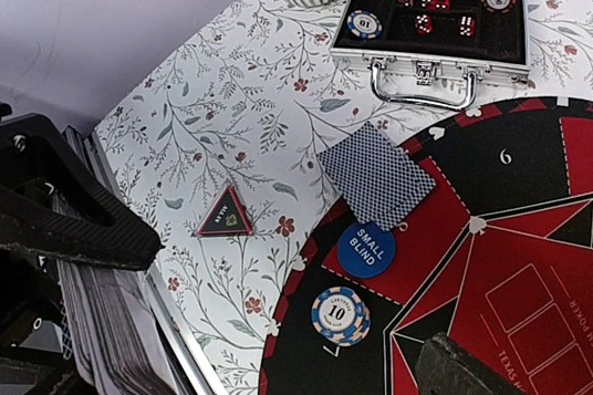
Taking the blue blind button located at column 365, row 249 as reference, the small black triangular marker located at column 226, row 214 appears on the left side in the photo.
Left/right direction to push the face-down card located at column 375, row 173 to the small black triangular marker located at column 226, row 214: left.
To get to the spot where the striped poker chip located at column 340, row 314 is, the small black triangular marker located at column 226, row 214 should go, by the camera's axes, 0.093 m to the right, 0.064 m down and 0.105 m back.
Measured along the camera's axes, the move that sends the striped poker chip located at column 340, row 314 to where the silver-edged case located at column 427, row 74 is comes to 0.096 m to the right, 0.196 m up and 0.060 m forward.
